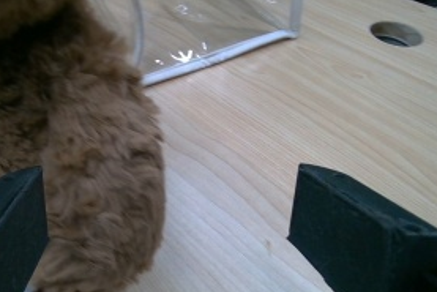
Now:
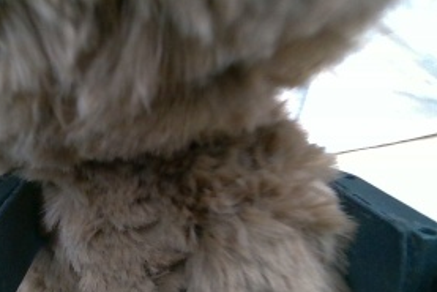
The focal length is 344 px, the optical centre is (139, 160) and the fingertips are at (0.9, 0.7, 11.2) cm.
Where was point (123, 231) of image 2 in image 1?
[0, 105]
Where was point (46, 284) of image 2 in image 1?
out of view
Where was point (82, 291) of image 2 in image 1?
out of view
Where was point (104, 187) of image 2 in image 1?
out of view
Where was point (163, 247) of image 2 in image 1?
[29, 110]
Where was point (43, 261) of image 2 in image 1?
out of view
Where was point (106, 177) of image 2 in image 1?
out of view
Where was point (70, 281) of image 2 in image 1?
out of view
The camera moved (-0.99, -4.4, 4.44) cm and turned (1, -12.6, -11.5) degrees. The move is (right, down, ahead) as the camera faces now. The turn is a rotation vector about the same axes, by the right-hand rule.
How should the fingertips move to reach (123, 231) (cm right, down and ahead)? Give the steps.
Match in image 1: (0, 105)
Lens distortion: small
Without the rotation = (0, 105) rotated by (-1, 12.6, 11.5) degrees = (94, 96)
Parallax in y = 96 - 231 = -135 px
Pixels from centre = 96 - 160 = -64 px
Depth = (focal length * move down - pixels from centre * move ahead) / parallax = (344 * (-4.4) - (-64) * 4.44) / (-135) = (-1513.6 - (-284.16)) / (-135) = -1229.44 / (-135) = 9.1 cm
Right of the camera = (x - centre x) * depth / focal length = (123 - 139) * 9.1 / 344 = -0.4 cm
Down from the camera = (y - centre y) * depth / focal length = (231 - 160) * 9.1 / 344 = 1.9 cm
Offset = (right, down, depth) - fingertips = (-0.4, 1.9, 9.1) - (0.9, 0.7, 11.2) = (-1.3, 1.2, -2.1) cm
Between the fingers? yes
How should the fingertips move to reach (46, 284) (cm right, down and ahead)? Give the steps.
Match in image 1: out of view, so can't triangulate
Estimated depth ~ 8.9 cm
Right of the camera = (x - centre x) * depth / focal length = (46 - 139) * 8.9 / 344 = -2.4 cm
Down from the camera = (y - centre y) * depth / focal length = (284 - 160) * 8.9 / 344 = 3.2 cm
Offset = (right, down, depth) - fingertips = (-2.4, 3.2, 8.9) - (0.9, 0.7, 11.2) = (-3.3, 2.5, -2.3) cm
Between the fingers? maybe
